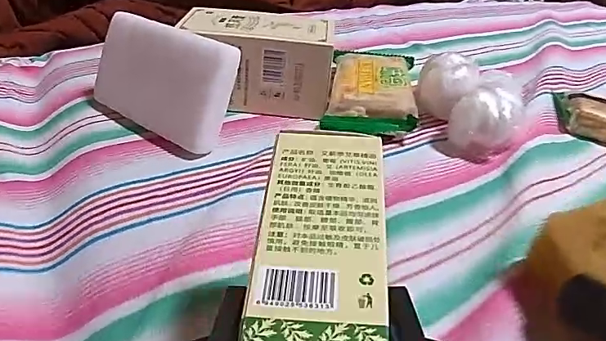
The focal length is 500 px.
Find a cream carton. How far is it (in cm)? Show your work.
Location: (315, 324)
Edge pixels: (251, 272), (386, 279)
Size in pixels = sqrt((386 - 251)**2 + (279 - 272)**2) = 135 px
True size ~ 2.9 cm
Depth = focal length * true size / size in pixels = 500 * 2.9 / 135 = 10.7 cm
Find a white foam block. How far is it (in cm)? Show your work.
Location: (160, 77)
Edge pixels: (148, 130), (179, 30)
Size in pixels = sqrt((179 - 148)**2 + (130 - 30)**2) = 105 px
True size ~ 5.7 cm
Depth = focal length * true size / size in pixels = 500 * 5.7 / 105 = 27.1 cm
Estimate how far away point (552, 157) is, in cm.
27.9
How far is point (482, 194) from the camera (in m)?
0.248
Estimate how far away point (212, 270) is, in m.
0.189
